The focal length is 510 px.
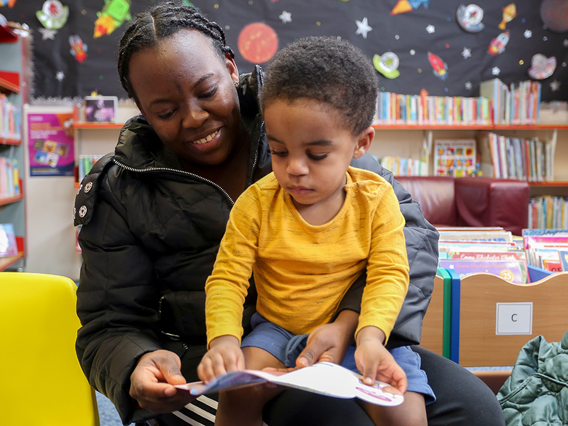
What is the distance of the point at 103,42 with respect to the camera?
13.9 feet

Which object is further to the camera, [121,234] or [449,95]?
[449,95]

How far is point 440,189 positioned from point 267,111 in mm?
3338

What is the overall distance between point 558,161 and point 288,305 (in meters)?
4.65

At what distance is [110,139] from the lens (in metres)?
4.42

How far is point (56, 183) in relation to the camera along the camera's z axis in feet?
14.5

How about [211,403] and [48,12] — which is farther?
[48,12]

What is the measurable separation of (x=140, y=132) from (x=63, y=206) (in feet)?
12.1

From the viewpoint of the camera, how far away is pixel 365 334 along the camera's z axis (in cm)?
80

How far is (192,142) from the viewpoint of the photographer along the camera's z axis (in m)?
1.09

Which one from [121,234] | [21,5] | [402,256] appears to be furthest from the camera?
[21,5]

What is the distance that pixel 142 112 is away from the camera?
1.15 meters

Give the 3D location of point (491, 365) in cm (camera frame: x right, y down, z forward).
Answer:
(67, 50, 168)

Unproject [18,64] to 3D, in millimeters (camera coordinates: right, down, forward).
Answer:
(-2155, -1205, 4087)

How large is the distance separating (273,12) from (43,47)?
1.96 meters

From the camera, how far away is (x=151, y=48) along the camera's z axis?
1021mm

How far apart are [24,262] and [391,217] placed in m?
4.33

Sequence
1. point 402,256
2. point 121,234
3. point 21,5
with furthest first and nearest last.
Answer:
point 21,5 > point 121,234 > point 402,256

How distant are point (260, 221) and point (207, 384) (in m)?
0.35

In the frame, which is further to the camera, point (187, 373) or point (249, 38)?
point (249, 38)

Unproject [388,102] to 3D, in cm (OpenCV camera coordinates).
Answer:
(86, -92, 427)

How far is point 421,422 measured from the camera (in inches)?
31.8

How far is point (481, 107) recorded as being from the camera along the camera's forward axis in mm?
4303
